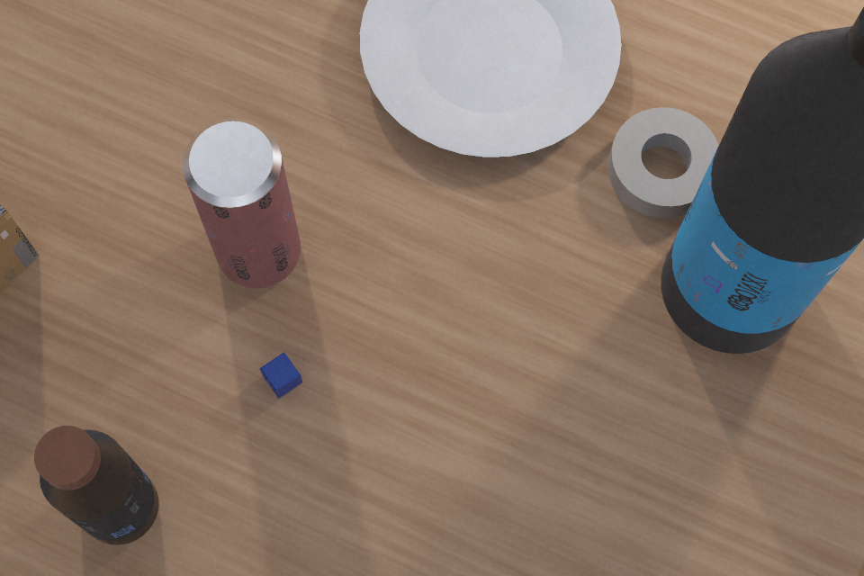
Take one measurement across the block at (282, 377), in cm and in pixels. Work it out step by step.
Real size ≈ 2.0 cm
Endpoints: (271, 361), (291, 389)
Apparent size = sqrt((291 - 271)^2 + (389 - 361)^2) = 34 px
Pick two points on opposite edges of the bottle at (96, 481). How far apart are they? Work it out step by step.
Real size ≈ 4.4 cm
Endpoints: (64, 515), (126, 452)
Apparent size = sqrt((126 - 64)^2 + (515 - 452)^2) = 88 px
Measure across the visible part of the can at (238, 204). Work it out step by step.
Real size ≈ 5.1 cm
Endpoints: (199, 214), (289, 192)
Apparent size = sqrt((289 - 199)^2 + (214 - 192)^2) = 93 px
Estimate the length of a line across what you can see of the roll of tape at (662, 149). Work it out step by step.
Real size ≈ 7.2 cm
Endpoints: (634, 210), (681, 110)
Apparent size = sqrt((681 - 634)^2 + (210 - 110)^2) = 110 px
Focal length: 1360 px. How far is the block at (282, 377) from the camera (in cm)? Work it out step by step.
Distance = focal length * real size / apparent size = 1360 * 2.0 / 34 = 80.0 cm
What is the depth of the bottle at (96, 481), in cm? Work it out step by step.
Distance = focal length * real size / apparent size = 1360 * 4.4 / 88 = 68.0 cm
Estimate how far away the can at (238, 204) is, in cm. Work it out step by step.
Distance = focal length * real size / apparent size = 1360 * 5.1 / 93 = 74.6 cm
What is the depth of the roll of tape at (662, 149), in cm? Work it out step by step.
Distance = focal length * real size / apparent size = 1360 * 7.2 / 110 = 89.0 cm
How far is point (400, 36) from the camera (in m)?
0.89
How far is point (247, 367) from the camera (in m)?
0.82
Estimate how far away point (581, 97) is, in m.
0.88
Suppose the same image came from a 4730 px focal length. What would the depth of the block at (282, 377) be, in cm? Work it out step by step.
Distance = focal length * real size / apparent size = 4730 * 2.0 / 34 = 278.2 cm
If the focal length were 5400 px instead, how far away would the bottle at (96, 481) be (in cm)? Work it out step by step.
Distance = focal length * real size / apparent size = 5400 * 4.4 / 88 = 270.0 cm
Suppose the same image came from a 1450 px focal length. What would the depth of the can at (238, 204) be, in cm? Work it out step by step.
Distance = focal length * real size / apparent size = 1450 * 5.1 / 93 = 79.5 cm
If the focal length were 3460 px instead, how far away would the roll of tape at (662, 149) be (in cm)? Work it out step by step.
Distance = focal length * real size / apparent size = 3460 * 7.2 / 110 = 226.5 cm
